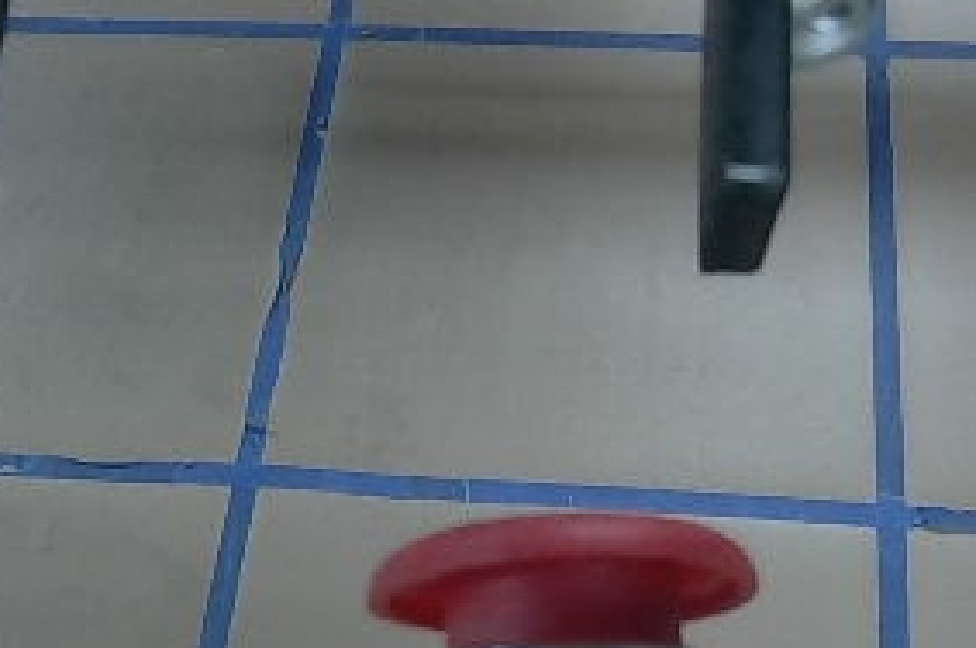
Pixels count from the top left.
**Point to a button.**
(563, 584)

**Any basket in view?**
nope

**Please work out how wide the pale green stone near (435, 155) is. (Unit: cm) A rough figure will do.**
I can't find the pale green stone in this picture.

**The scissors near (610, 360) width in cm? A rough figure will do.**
No scissors in view, so I can't say.

